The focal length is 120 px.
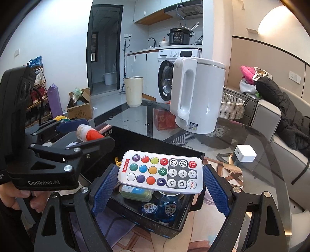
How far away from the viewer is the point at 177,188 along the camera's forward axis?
10.3 centimetres

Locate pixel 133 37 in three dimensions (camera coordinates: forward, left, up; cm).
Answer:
(185.7, 57.7, 208.3)

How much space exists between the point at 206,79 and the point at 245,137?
0.853 feet

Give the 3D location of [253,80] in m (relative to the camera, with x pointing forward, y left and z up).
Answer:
(0.768, -0.856, 0.500)

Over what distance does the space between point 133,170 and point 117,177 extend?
19mm

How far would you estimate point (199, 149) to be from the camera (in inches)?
11.48

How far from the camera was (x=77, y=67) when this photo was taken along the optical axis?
1.148 metres

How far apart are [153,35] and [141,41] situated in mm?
284

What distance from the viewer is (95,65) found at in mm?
3308

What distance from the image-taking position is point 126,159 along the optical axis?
12.2 cm

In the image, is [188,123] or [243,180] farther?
[188,123]

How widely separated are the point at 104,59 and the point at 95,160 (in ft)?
15.465

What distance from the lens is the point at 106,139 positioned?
0.120m

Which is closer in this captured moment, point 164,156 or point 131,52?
point 164,156

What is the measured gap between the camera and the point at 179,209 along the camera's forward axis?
0.447 ft

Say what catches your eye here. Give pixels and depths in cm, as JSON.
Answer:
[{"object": "white remote", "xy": [160, 171], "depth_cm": 11.4}]

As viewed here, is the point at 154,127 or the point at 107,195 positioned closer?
the point at 107,195

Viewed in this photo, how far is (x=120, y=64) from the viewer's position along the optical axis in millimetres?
2059
